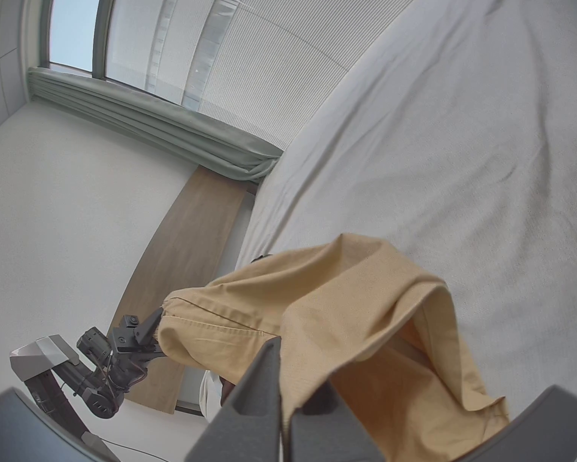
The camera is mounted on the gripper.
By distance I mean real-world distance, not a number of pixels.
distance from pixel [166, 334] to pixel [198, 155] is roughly 127.1 centimetres
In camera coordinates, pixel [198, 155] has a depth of 120.5 centimetres.
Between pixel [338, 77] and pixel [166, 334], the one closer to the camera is pixel [166, 334].
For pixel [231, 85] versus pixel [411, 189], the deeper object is pixel [231, 85].
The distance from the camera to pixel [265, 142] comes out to 125.4 centimetres.
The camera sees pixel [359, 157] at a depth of 40.0 centimetres.
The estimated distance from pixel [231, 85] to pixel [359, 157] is 110.1 centimetres.
